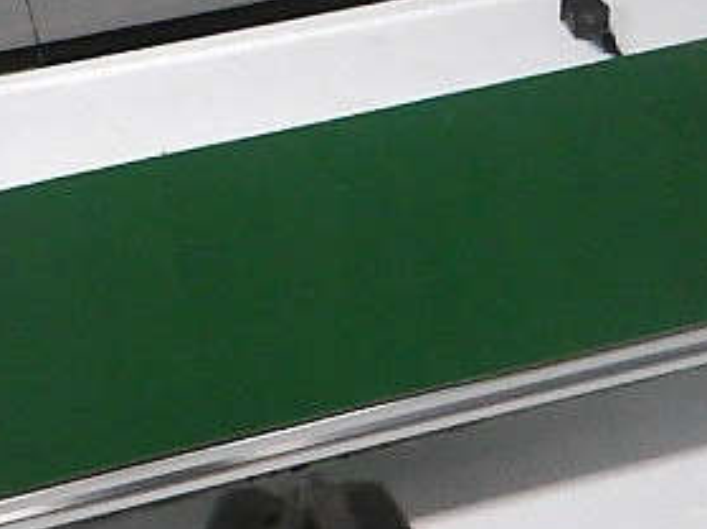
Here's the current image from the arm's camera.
Is the separation between the point at [579, 307] and the camera under 20 cm? no
what is distance of the point at [102, 11] to the camera 65.5 cm
For the log: distance between the point at [703, 401] and the point at [579, 307]? 8.9 cm
